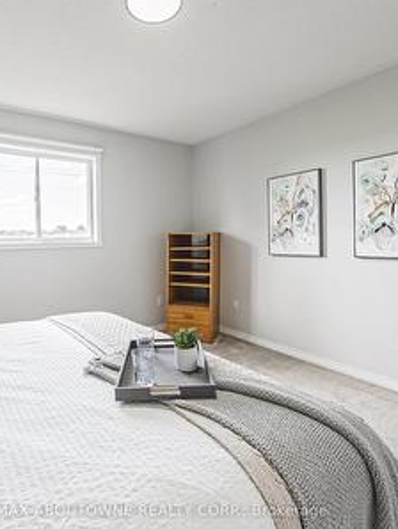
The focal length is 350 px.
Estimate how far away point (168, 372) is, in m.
1.163
